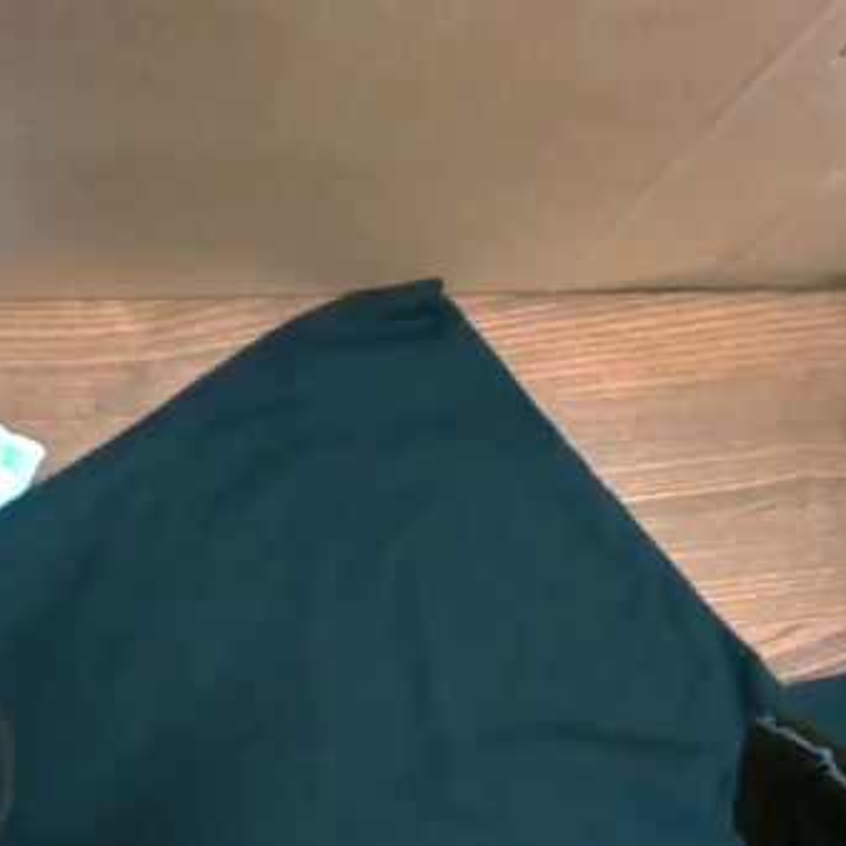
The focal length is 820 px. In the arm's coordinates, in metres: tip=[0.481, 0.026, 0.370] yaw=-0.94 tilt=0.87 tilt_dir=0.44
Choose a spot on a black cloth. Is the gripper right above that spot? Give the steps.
Black cloth: pixel (356, 662)
Going straight down, the gripper lands at: (215, 774)
Gap right in the picture ~ 0.076 m
Gap up in the picture ~ 0.063 m
Picture right, in the arm's axes = (cos(yaw), sin(yaw)) = (cos(-0.94), sin(-0.94)) = (0.590, -0.808)
Picture up, in the arm's axes = (-sin(yaw), cos(yaw)) = (0.808, 0.590)
Move = gap right * picture right + gap up * picture up = 0.076 * (0.590, -0.808) + 0.063 * (0.808, 0.590) = (0.096, -0.024) m
Goal = tip + move = (0.481, 0.026) + (0.096, -0.024) = (0.577, 0.002) m
Distance to move = sqrt(0.096**2 + (-0.024)**2) = 0.099 m
Lined up (within 0.02 m)? 0.099 >= 0.02, so no
